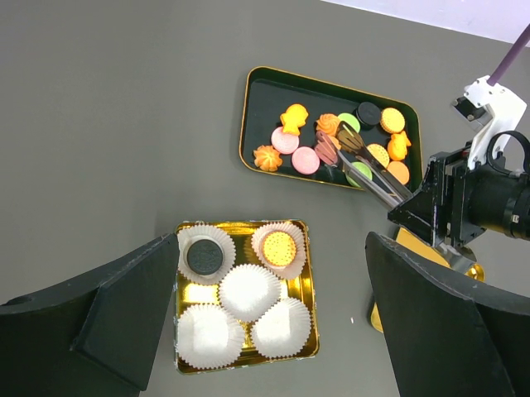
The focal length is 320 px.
Which way, right or left, would the dark cookie at (204, 257) travel in the picture if someone kicked it straight at the cookies at (331, 136)?
A. left
B. right
Answer: B
For a loop over y counting down from height-1 in top-left-origin pixel coordinates, which is reached first, the cookies at (331, 136) or the dark cookie at (204, 257)?
A. the cookies
B. the dark cookie
Answer: B
When swapping the cookies at (331, 136) and the dark cookie at (204, 257), which object travels toward the right of the frame: the cookies at (331, 136) or the dark cookie at (204, 257)?
A. the cookies
B. the dark cookie
Answer: B
